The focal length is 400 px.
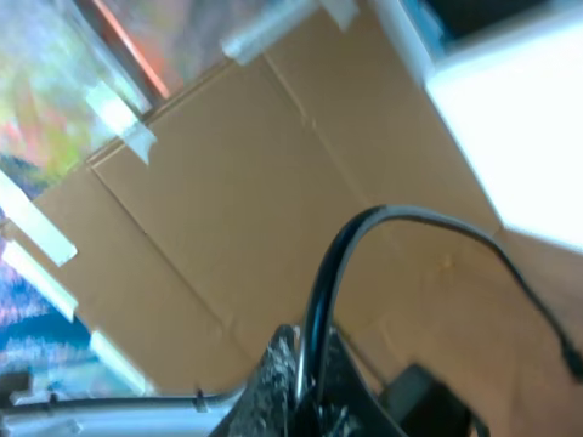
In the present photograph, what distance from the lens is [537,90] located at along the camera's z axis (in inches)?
20.76

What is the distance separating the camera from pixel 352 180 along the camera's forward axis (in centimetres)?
79.7

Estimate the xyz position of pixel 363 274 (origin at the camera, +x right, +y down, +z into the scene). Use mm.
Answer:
(154, 120, 836)

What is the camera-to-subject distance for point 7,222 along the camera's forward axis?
745 mm

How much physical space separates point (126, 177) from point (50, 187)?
0.14m

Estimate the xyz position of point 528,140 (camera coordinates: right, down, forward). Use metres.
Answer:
(0.365, -0.120, 0.596)

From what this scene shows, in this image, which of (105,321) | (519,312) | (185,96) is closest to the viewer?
(519,312)

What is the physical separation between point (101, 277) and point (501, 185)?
79.2cm

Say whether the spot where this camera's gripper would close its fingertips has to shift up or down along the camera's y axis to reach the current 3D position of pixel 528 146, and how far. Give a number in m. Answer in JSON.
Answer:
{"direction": "up", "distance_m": 0.147}

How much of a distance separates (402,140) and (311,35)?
10.72 inches

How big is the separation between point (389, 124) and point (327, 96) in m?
0.14

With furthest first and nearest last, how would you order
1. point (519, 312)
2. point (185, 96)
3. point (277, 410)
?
point (185, 96), point (519, 312), point (277, 410)

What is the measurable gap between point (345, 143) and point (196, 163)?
0.966 ft

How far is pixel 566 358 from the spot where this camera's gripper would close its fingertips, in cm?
54.2

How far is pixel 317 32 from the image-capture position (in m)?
0.76

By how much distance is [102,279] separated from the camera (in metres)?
0.78

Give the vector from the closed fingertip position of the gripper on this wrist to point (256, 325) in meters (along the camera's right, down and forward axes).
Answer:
(-0.073, 0.190, 0.732)

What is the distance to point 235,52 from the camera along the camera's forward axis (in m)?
0.75

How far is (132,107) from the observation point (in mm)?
783

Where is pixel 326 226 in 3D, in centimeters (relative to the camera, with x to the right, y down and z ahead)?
(7.1, 1.6, 80.7)

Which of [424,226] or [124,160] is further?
[424,226]

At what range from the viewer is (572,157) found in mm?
541

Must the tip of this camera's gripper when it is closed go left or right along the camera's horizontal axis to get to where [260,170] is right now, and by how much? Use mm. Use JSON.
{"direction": "left", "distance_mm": 61}

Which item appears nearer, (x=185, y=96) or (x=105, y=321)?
(x=185, y=96)

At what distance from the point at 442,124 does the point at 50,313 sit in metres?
0.88

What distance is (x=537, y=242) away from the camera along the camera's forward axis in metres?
0.69

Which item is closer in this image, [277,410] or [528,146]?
[277,410]
